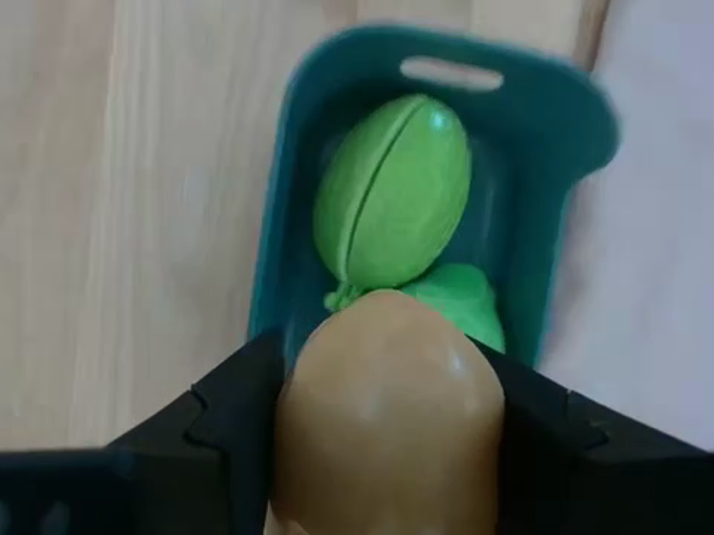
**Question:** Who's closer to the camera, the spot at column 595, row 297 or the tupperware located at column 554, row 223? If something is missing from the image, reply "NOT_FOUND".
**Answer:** the tupperware located at column 554, row 223

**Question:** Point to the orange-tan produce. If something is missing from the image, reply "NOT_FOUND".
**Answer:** column 388, row 409

